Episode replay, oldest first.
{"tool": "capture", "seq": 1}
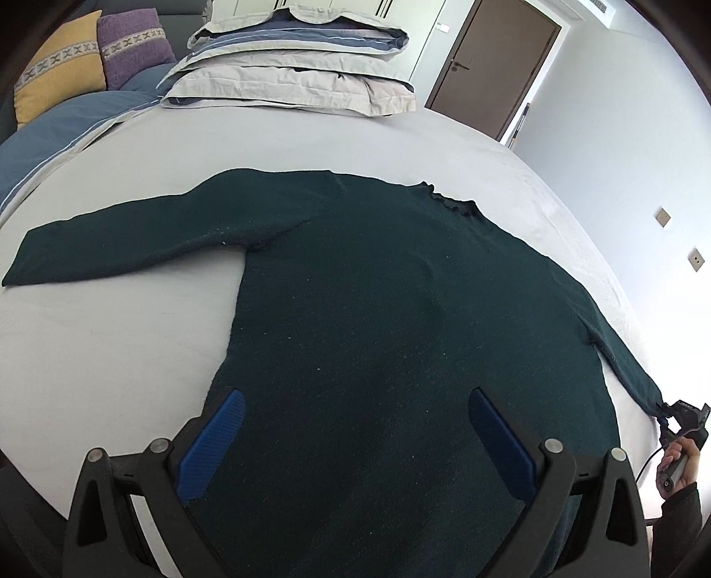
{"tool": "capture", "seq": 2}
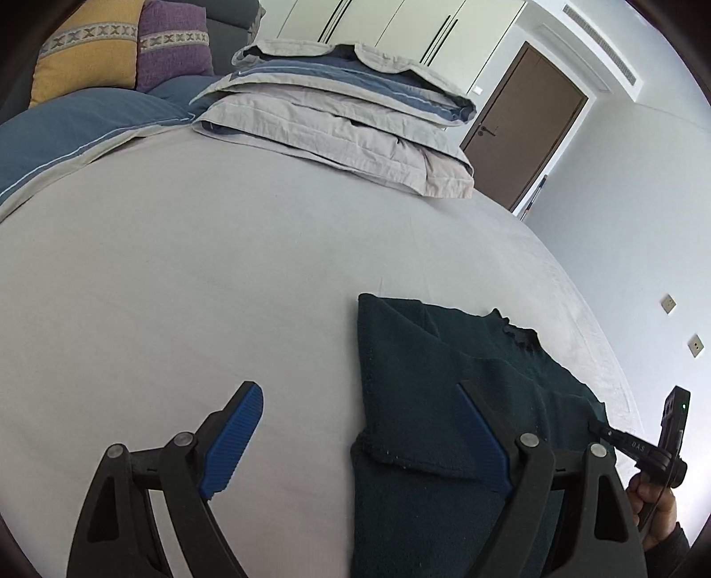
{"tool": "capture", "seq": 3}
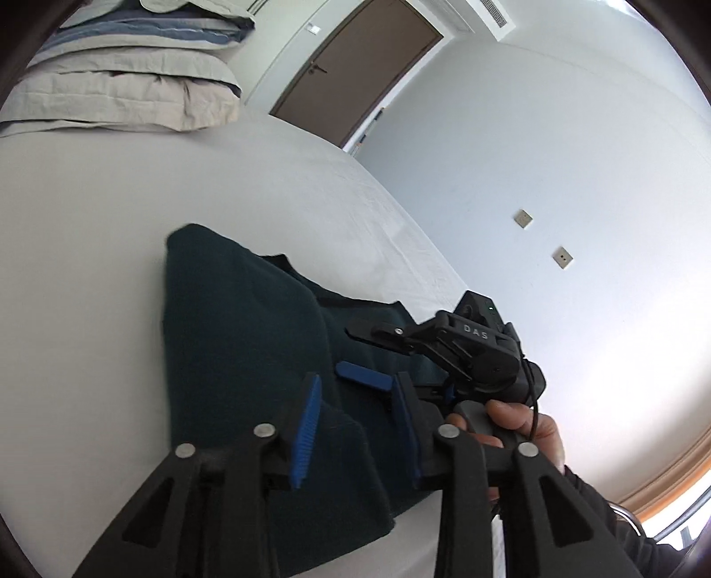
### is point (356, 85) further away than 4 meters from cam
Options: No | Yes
No

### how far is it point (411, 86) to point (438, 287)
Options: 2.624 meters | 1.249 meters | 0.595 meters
2.624 meters

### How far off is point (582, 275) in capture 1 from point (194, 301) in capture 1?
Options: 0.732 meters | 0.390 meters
0.732 meters

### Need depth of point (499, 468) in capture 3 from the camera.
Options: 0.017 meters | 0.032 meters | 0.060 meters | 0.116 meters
0.060 meters

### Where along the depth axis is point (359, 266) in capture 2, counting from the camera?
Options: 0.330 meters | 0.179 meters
0.330 meters

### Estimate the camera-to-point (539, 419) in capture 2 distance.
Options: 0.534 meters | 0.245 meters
0.245 meters

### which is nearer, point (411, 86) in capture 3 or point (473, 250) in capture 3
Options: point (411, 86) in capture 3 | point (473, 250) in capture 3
point (473, 250) in capture 3

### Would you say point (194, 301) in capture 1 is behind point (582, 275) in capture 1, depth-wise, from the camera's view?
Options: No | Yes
No

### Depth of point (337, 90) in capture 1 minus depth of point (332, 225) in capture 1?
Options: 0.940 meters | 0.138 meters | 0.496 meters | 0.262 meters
0.262 meters

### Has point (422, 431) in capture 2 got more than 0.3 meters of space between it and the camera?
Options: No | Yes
No

